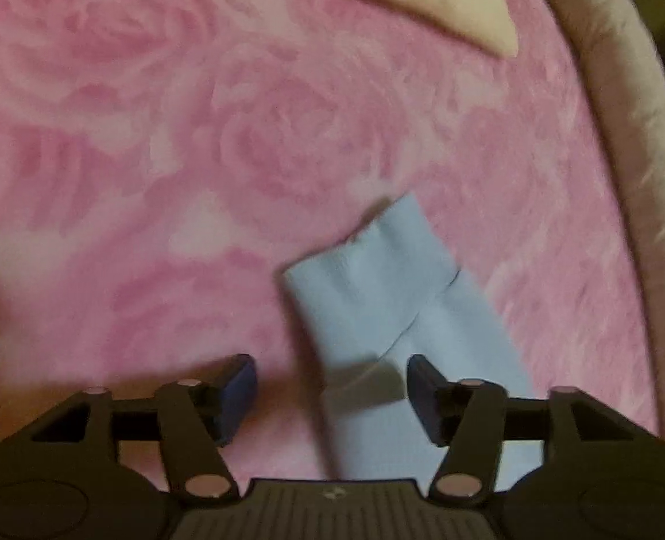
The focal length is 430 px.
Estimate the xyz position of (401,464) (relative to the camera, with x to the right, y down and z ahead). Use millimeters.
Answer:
(33, 93, 186)

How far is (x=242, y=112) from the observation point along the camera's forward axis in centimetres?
19.0

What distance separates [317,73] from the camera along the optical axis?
226 mm

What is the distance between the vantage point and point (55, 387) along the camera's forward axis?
11.8 cm

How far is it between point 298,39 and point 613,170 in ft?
1.693

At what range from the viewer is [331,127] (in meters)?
0.223

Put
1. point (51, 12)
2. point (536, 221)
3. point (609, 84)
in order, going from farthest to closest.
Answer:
point (609, 84) → point (536, 221) → point (51, 12)

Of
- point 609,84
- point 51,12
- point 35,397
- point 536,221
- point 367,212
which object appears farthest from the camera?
point 609,84

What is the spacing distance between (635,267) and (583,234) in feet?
0.587

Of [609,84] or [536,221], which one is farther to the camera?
[609,84]

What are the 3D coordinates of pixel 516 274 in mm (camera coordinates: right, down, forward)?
(144, 4, 308)

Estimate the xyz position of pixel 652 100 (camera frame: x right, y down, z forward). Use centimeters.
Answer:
(46.3, -24.3, 44.4)

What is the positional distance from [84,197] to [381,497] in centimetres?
14.2

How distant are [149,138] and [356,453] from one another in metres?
0.163

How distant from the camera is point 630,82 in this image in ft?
1.482

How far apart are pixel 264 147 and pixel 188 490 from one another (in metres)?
0.163

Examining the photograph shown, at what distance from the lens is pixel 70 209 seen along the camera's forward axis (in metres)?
0.134

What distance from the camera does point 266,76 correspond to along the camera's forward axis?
0.665 feet

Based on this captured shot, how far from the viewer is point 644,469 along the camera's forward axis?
0.054 metres

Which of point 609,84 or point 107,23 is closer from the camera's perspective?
point 107,23

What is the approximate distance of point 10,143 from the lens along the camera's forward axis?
12.1 centimetres

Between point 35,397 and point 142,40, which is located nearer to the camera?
point 35,397

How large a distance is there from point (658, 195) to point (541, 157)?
0.775 ft
